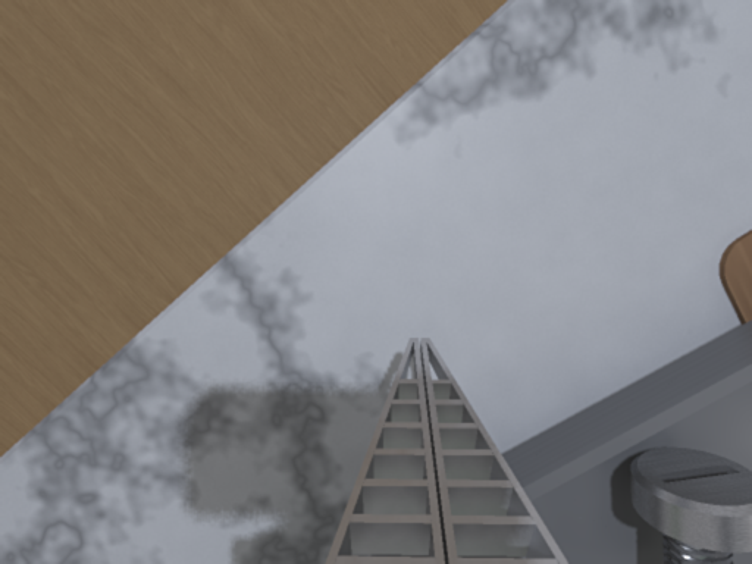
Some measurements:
Please tell me how far I should go up or down in the gripper's frame to center on the bolt. Reply in plain English.
4.3 centimetres down.
Say whether the surface at [582, 363] is less than 20 centimetres from the pincer tips. True or false?
true
Verify: TCP axis passes within 4 centimetres of the surface at [588, 376]. True or false?
false
fingers to the surface at [204, 359] how far
Reply in plain English.
That's about 7.8 centimetres.
What's the depth to the bolt? Reply in plain English.
Looks like 13.1 centimetres.
The bolt, left of the hand or right of it? Reply in plain English.
Easy: right.
How far forward must the end effector still travel before its fingertips draw even with the surface at [588, 376]? Reply in plain English.
Roughly 2.3 centimetres ahead of the tips.
